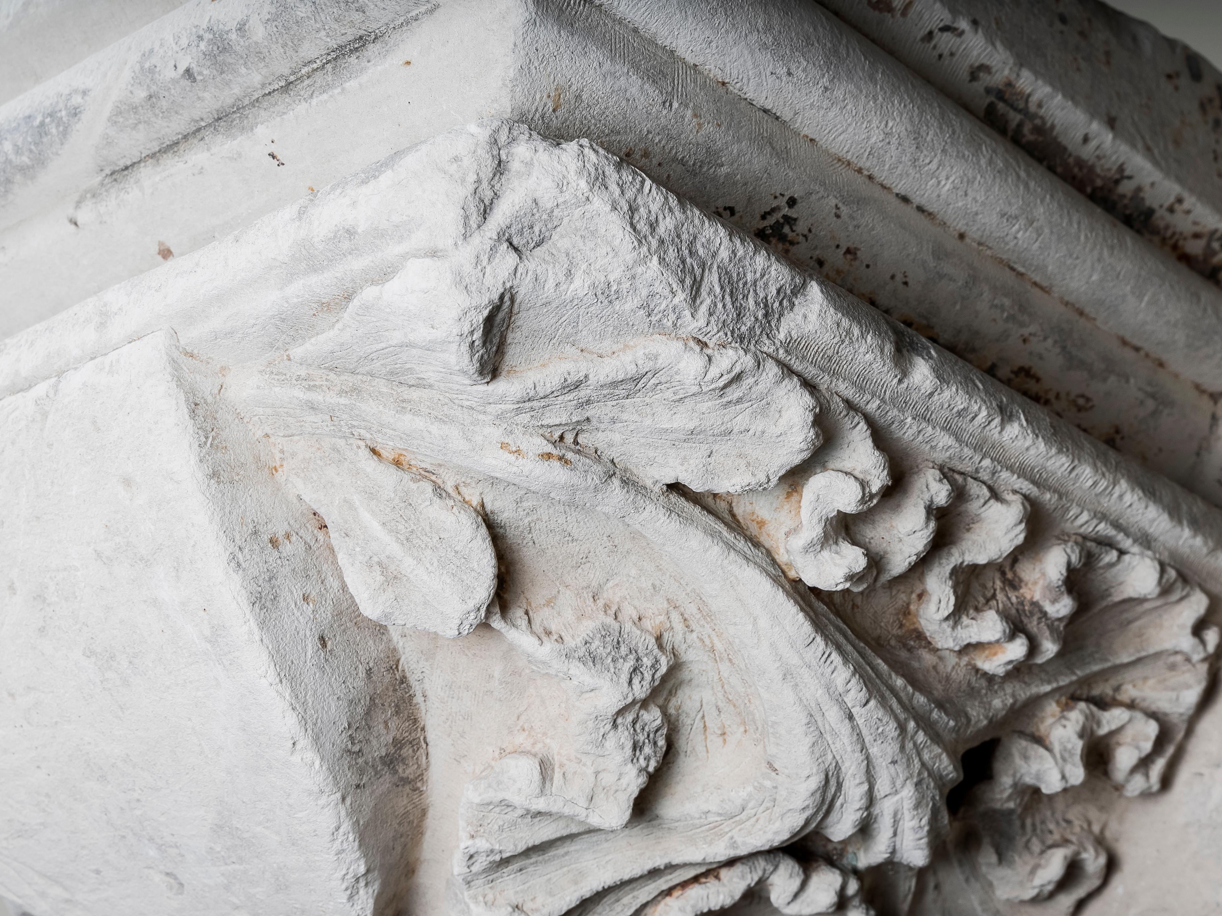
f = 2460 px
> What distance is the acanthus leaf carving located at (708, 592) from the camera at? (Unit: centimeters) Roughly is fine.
The acanthus leaf carving located at (708, 592) sits about 64 cm away.
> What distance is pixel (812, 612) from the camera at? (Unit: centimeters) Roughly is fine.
Pixel (812, 612) sits about 64 cm away.
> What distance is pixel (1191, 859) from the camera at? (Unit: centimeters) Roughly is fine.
Pixel (1191, 859) sits about 75 cm away.
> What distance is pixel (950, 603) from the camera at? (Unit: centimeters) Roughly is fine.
Pixel (950, 603) sits about 67 cm away.
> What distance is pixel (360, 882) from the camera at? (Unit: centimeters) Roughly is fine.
Pixel (360, 882) sits about 67 cm away.
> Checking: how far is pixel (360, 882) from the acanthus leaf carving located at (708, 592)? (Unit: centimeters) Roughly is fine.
Somewhere around 13 cm.
